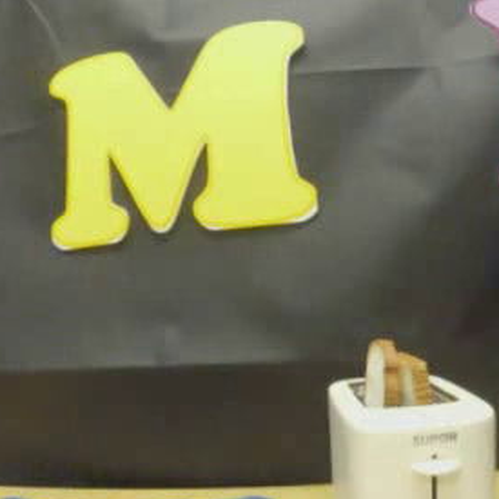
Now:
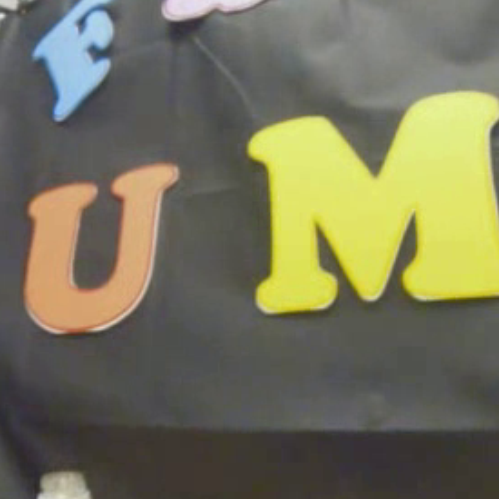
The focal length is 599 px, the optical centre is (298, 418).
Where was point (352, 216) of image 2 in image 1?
[145, 148]
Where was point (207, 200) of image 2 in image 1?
[11, 141]
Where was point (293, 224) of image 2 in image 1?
[87, 159]
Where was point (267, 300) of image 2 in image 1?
[62, 237]
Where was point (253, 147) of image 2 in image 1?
[53, 85]
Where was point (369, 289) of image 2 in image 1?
[160, 221]
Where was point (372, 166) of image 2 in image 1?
[167, 97]
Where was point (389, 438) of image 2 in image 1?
[181, 375]
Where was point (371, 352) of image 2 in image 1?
[165, 287]
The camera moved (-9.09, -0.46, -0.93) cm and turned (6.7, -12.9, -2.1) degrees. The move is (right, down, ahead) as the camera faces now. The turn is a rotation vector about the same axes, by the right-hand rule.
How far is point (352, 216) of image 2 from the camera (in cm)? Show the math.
In image 1: (145, 148)
Lens distortion: too large to triangulate
Estimated depth ~ 74.1 cm
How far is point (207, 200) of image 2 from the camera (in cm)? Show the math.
In image 1: (11, 141)
Lens distortion: too large to triangulate
Estimated depth ~ 83.7 cm
